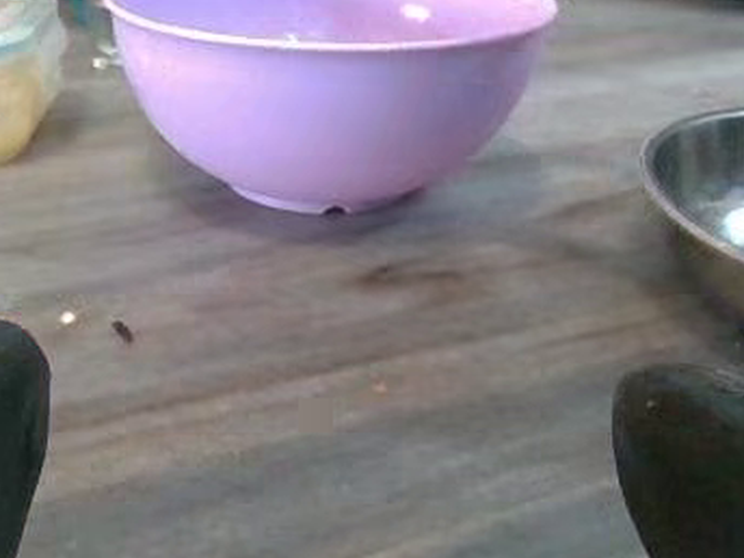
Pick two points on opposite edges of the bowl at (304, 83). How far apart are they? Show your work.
Physical size ≈ 11.7 cm
Edge pixels: (128, 83), (526, 83)
Size in the image = 526 - 128 = 398 px
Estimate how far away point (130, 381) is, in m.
0.205
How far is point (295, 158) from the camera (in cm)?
24.9
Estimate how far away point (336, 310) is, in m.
0.232
